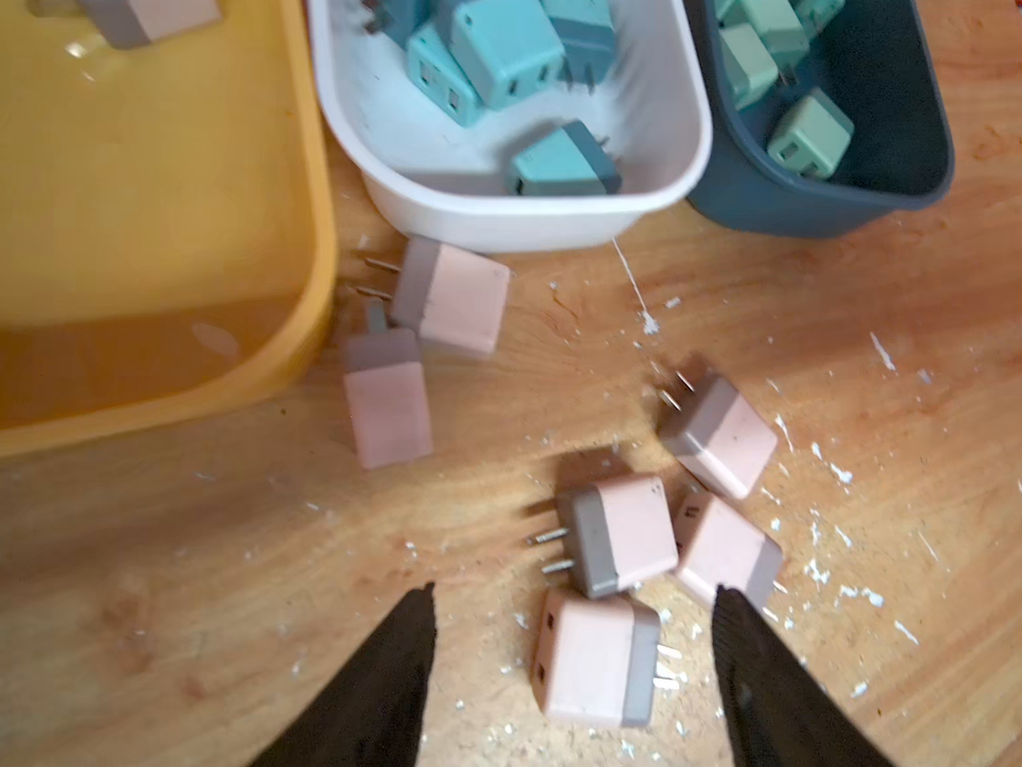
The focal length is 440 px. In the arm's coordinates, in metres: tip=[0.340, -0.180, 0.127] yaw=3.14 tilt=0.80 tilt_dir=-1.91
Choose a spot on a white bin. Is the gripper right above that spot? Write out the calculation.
White bin: at (431, 165)
Spot straight below the gripper: (489, 549)
Offset right in the picture ≈ -0.037 m
Offset up in the picture ≈ 0.171 m
Picture right, in the arm's axes = (cos(yaw), sin(yaw)) = (cos(3.14), sin(3.14)) = (-1.000, 0.002)
Picture up, in the arm's axes = (-sin(yaw), cos(yaw)) = (-0.002, -1.000)
Move = offset right × picture right + offset up × picture up = -0.037 × (-1.000, 0.002) + 0.171 × (-0.002, -1.000) = (0.037, -0.171) m
New position = tip + move = (0.340, -0.180) + (0.037, -0.171) = (0.377, -0.351) m
Distance to move = √(0.037² + (-0.171)²) = 0.175 m
Lined up (within 0.02 m)? 0.175 ≥ 0.02, so no
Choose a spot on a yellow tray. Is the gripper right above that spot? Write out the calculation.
Yellow tray: at (132, 236)
Spot straight below the gripper: (489, 549)
Offset right in the picture ≈ -0.148 m
Offset up in the picture ≈ 0.115 m
Picture right, in the arm's axes = (cos(yaw), sin(yaw)) = (cos(3.14), sin(3.14)) = (-1.000, 0.002)
Picture up, in the arm's axes = (-sin(yaw), cos(yaw)) = (-0.002, -1.000)
Move = offset right × picture right + offset up × picture up = -0.148 × (-1.000, 0.002) + 0.115 × (-0.002, -1.000) = (0.148, -0.115) m
New position = tip + move = (0.340, -0.180) + (0.148, -0.115) = (0.488, -0.295) m
Distance to move = √(0.148² + (-0.115)²) = 0.187 m
Lined up (within 0.02 m)? 0.187 ≥ 0.02, so no
